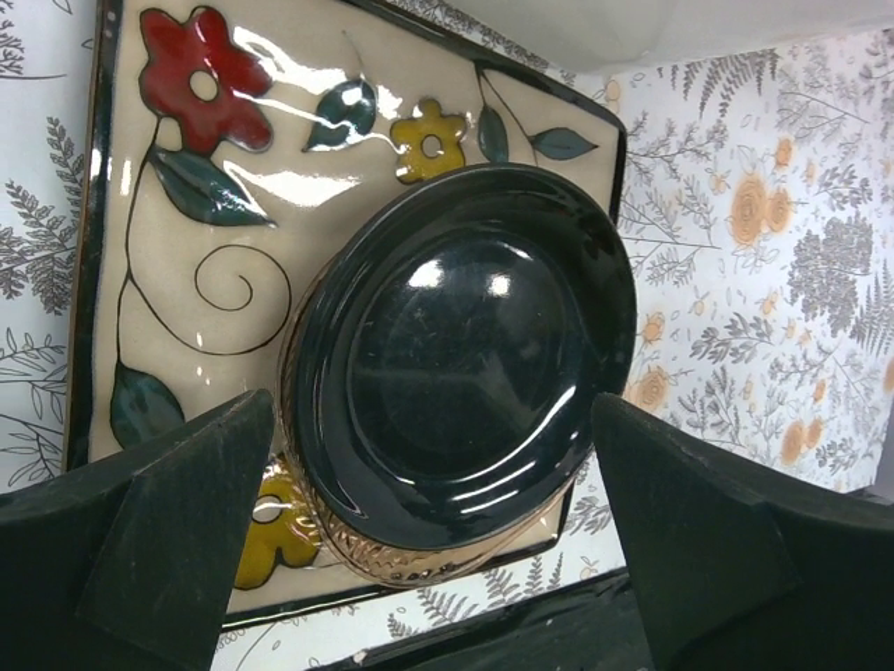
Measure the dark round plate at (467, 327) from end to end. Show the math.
Real size ≈ 13.4 cm
Endpoints: (326, 505), (598, 208)
Apparent size = √((598 - 326)² + (505 - 208)²) = 403 px
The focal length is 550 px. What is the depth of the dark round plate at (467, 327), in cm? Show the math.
Depth = focal length × real size / apparent size = 550 × 13.4 / 403 = 18.3 cm
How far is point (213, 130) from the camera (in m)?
0.162
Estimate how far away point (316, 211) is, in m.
0.187
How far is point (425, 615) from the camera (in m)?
0.258
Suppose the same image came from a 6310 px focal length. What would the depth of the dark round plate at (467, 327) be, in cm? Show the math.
Depth = focal length × real size / apparent size = 6310 × 13.4 / 403 = 209.8 cm
